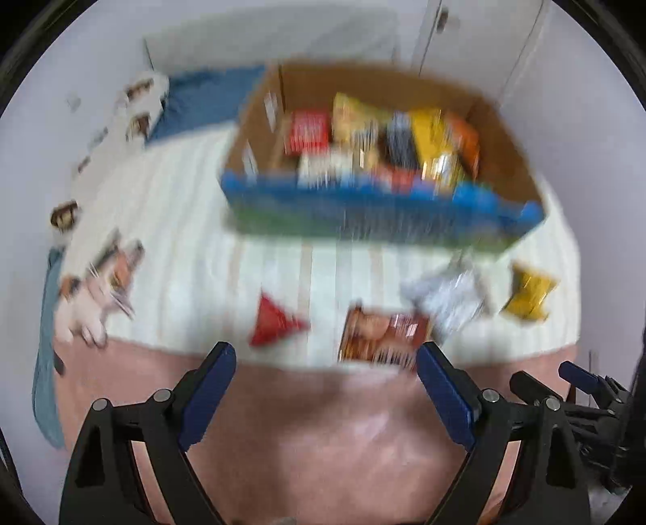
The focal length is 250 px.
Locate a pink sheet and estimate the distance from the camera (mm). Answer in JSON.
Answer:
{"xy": [323, 424], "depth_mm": 208}

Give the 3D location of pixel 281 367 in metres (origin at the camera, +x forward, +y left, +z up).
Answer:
(0.227, 0.044, -0.094)

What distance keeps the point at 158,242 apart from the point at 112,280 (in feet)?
0.27

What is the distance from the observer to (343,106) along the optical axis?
28.8 cm

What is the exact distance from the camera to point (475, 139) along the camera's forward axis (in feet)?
0.96

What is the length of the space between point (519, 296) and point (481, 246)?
8.7 centimetres

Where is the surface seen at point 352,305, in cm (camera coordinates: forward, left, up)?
(25.4, -2.6, -3.5)

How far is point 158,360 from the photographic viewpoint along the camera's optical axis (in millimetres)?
215

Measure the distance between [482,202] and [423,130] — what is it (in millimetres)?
199

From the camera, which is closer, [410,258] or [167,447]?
[167,447]

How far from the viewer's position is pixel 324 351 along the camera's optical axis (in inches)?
9.26

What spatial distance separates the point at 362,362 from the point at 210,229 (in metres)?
0.22

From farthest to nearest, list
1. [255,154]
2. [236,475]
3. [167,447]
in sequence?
[255,154]
[236,475]
[167,447]

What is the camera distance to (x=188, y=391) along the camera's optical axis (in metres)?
0.07

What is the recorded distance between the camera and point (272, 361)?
0.750 feet

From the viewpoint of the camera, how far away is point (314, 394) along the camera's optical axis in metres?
0.22

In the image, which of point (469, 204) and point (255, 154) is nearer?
point (469, 204)

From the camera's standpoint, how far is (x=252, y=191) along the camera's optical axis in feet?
0.63
